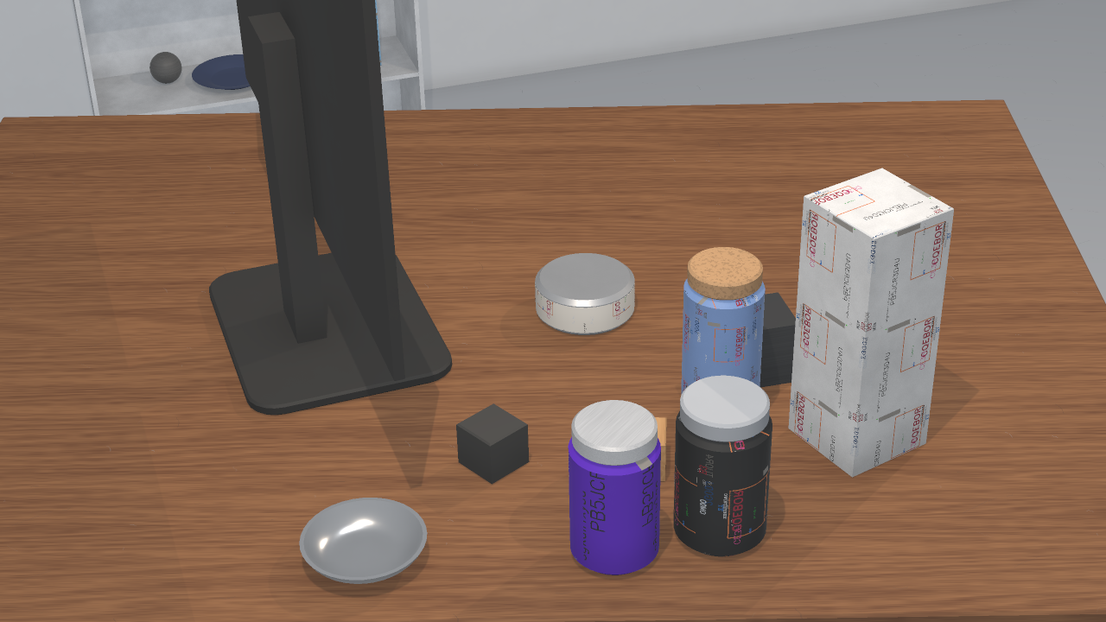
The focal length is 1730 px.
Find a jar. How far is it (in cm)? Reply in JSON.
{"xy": [722, 466], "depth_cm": 117.0}
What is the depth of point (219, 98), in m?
3.074
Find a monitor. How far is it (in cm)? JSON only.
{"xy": [350, 208], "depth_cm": 123.0}
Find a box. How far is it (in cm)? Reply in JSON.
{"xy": [867, 319], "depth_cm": 121.7}
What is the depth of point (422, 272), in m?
1.554
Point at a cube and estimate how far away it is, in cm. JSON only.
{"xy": [492, 443], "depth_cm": 127.6}
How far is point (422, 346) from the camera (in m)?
1.435
